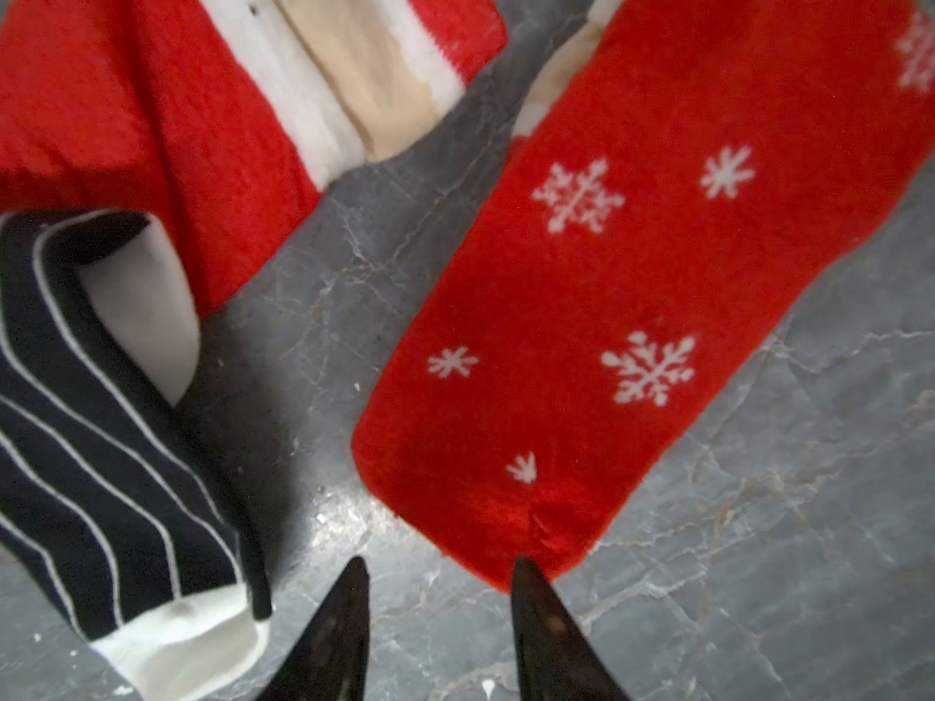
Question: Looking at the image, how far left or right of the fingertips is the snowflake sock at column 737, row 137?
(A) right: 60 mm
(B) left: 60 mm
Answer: (A) right: 60 mm

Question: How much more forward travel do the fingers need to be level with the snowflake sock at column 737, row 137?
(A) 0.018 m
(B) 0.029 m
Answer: (B) 0.029 m

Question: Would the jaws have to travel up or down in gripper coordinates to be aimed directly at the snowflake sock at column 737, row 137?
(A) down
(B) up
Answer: (B) up

